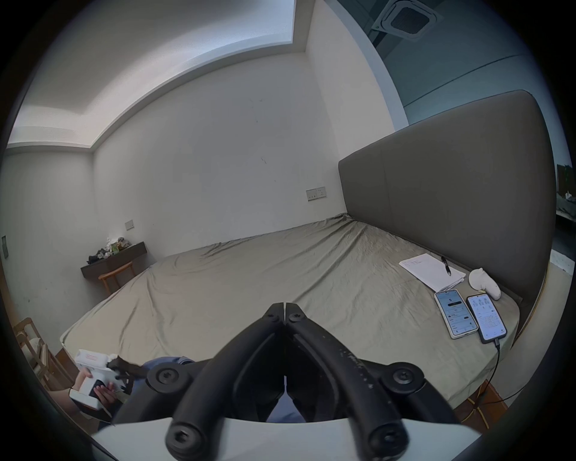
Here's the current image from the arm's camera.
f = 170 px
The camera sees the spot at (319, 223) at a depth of 1.45m.
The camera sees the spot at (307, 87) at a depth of 1.26m.
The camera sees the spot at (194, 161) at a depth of 1.38m.
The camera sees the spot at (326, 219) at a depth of 1.50m.
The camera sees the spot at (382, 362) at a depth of 0.23m.
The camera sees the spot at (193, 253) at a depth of 1.41m.
